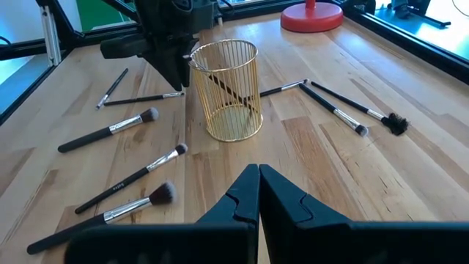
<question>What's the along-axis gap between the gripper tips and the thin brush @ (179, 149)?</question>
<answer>I'd say 18.0 cm.</answer>
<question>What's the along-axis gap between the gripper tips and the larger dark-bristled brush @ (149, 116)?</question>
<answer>I'd say 25.0 cm.</answer>
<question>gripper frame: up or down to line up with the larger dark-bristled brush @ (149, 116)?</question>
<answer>Move the gripper down.</answer>
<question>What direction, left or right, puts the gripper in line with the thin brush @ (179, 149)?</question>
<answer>Left for the thin brush @ (179, 149).</answer>
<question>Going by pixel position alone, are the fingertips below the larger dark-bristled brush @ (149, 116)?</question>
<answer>Yes.</answer>
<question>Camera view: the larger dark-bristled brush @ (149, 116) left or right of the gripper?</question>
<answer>Left, judging by the image.</answer>
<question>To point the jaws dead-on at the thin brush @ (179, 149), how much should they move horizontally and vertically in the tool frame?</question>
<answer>It's 8.5 cm to the left and 7.1 cm down in the gripper's frame.</answer>
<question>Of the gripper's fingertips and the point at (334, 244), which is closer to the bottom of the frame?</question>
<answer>The point at (334, 244) is closer to the bottom edge than the gripper's fingertips.</answer>
